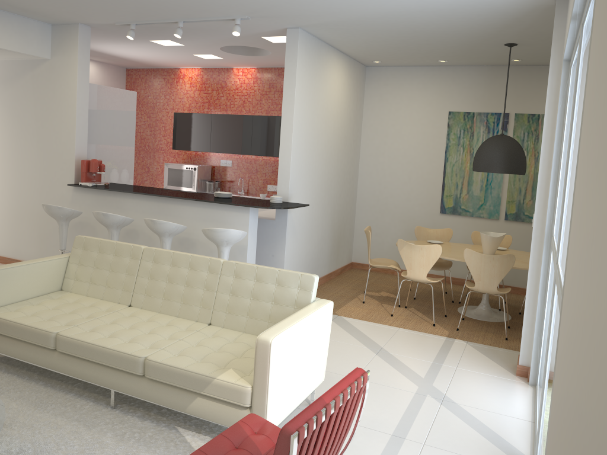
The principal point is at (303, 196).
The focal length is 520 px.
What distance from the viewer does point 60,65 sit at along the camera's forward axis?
6.60m

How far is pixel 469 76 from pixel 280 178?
3383 mm

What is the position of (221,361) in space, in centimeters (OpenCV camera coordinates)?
(-52, 105, 334)

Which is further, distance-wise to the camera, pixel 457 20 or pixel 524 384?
pixel 457 20

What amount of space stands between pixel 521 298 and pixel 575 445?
7.17 metres

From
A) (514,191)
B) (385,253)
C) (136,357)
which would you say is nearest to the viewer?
(136,357)

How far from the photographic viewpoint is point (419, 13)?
505 centimetres

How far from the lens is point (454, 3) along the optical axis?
466 cm

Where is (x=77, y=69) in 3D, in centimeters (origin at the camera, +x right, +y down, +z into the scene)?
(-279, -157, 649)

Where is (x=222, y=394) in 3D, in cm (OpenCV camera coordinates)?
(-47, 116, 308)

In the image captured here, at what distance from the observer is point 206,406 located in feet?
10.3

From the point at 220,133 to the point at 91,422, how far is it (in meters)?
6.13

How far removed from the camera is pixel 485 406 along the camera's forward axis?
3.92 meters

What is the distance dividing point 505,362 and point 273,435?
2.96m

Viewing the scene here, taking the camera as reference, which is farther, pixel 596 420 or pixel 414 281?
pixel 414 281

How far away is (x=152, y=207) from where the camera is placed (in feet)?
20.0

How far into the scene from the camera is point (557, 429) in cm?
96

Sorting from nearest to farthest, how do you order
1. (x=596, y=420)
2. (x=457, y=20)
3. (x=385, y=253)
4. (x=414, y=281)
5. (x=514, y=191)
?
(x=596, y=420) → (x=457, y=20) → (x=414, y=281) → (x=514, y=191) → (x=385, y=253)

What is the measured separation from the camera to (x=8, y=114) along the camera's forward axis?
7.04 metres

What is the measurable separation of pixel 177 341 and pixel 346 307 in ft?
9.74

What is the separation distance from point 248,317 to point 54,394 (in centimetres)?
143

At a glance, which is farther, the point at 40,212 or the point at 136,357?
the point at 40,212

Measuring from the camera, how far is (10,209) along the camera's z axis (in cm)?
712
